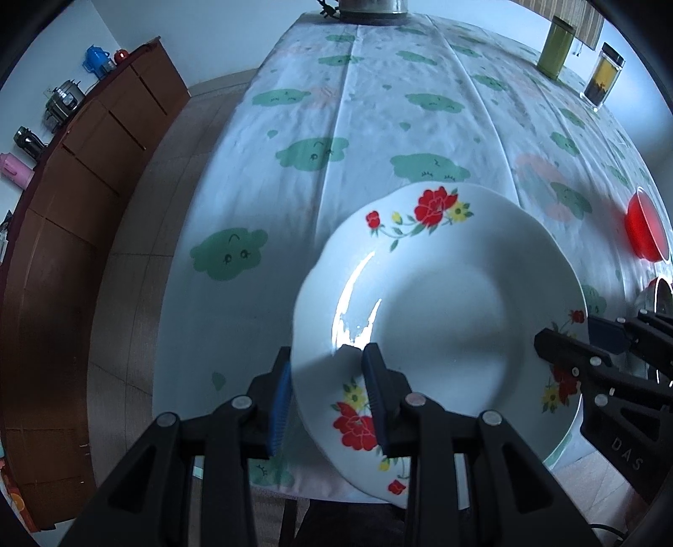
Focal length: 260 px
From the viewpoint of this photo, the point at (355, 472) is 3.6 in away.
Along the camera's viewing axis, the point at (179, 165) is 53.2 in out.
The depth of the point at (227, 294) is 7.2 in.
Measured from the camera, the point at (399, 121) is 8.5 in away.
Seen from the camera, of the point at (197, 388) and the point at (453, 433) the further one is the point at (197, 388).
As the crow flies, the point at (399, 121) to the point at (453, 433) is 10.5 in.
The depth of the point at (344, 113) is 8.9 in.
